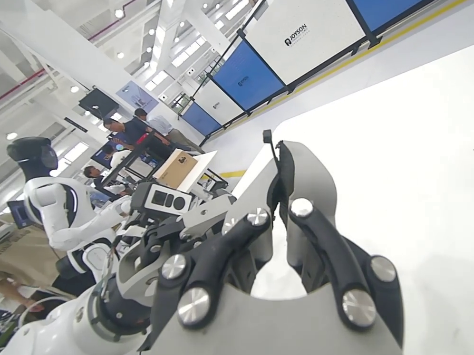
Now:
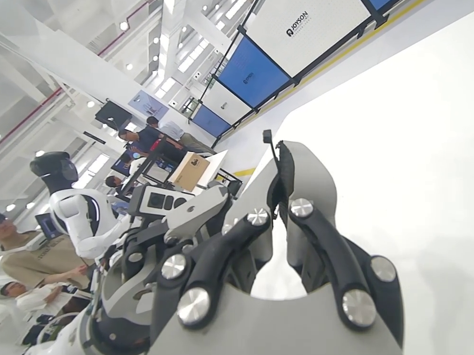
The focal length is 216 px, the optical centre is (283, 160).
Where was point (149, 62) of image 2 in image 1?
[142, 52]
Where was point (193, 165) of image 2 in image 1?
[180, 163]
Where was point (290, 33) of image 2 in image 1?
[288, 43]
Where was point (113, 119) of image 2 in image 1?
[98, 107]
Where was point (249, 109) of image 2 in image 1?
[241, 111]
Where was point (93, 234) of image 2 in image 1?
[69, 225]
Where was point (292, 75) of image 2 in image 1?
[286, 83]
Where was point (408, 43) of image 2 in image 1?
[397, 66]
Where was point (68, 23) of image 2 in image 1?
[59, 4]
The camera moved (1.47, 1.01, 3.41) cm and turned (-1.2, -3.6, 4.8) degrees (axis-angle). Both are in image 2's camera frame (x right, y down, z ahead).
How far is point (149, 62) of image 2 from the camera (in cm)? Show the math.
Same point in image 1: (142, 52)
Lens distortion: too large to triangulate
Depth by eye ≈ 510.0 cm
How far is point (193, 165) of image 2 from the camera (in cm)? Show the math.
Same point in image 1: (180, 163)
Lens distortion: small
With the camera's turn undone = (180, 163) rotated by (1.2, 3.6, -4.8) degrees = (197, 166)
Parallax in x = 197 - 193 = 4 px, too small to triangulate
Depth by eye ≈ 167.0 cm
